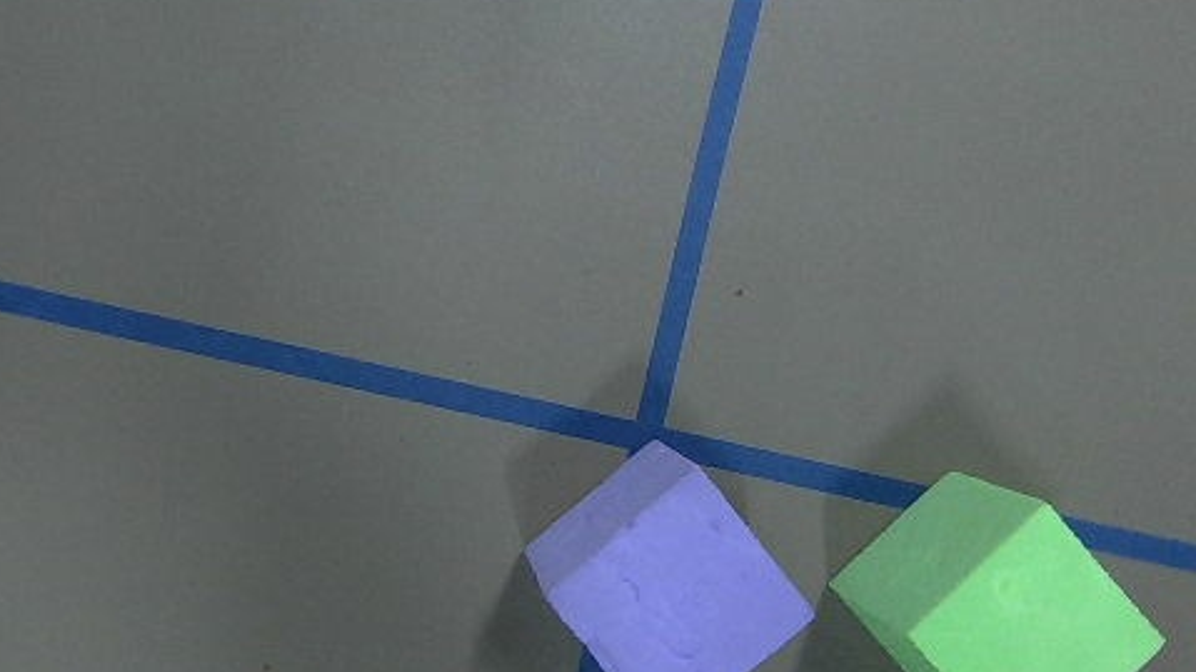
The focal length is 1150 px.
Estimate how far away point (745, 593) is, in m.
0.345
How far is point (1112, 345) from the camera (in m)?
0.415
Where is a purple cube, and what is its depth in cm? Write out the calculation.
Location: (670, 580)
Opposite edges: (588, 650), (743, 521)
Apparent size = √((743 − 588)² + (650 − 521)²) = 202 px
Actual size ≈ 6.0 cm
Depth = focal length × actual size / apparent size = 1150 × 6.0 / 202 = 34.2 cm
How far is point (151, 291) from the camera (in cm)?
38.6
